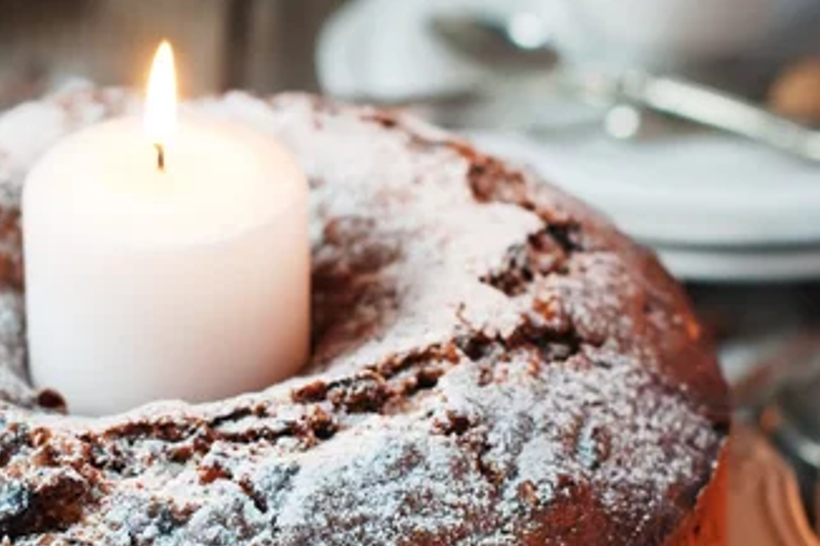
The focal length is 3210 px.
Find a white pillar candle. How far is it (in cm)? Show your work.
Location: (164, 260)
Edges: (116, 411), (210, 119)
Apparent size = √((210 - 116)² + (411 - 119)²) = 307 px
Real size ≈ 6.4 cm
Distance = focal length × real size / apparent size = 3210 × 6.4 / 307 = 66.9 cm
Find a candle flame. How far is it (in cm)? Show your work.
Location: (162, 101)
Edges: (159, 167), (164, 41)
Apparent size = √((164 - 159)² + (167 - 41)²) = 126 px
Real size ≈ 2.6 cm
Distance = focal length × real size / apparent size = 3210 × 2.6 / 126 = 66.2 cm
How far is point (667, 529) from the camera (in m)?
0.658
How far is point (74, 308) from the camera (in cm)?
66.6
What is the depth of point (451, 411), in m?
0.651
